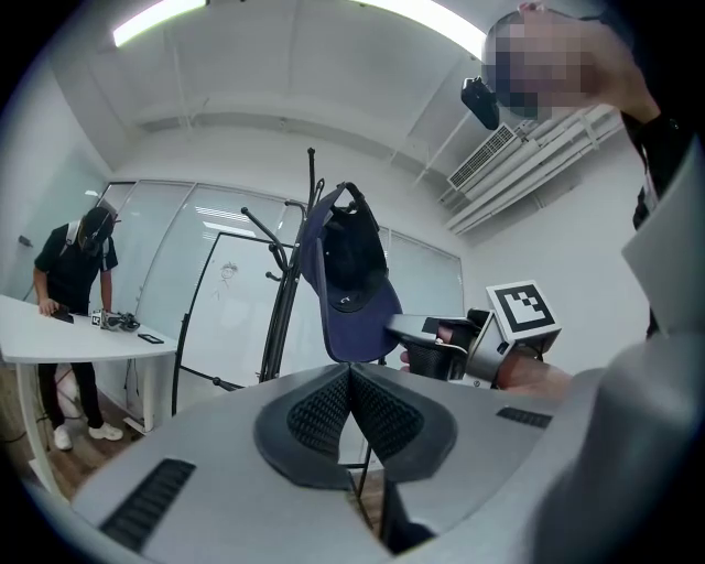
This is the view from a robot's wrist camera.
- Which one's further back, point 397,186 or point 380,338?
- point 397,186
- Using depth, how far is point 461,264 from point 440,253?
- around 1.3 feet
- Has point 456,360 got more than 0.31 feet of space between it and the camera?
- yes
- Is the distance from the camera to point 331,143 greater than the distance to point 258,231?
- yes
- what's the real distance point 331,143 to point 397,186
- around 3.8 feet
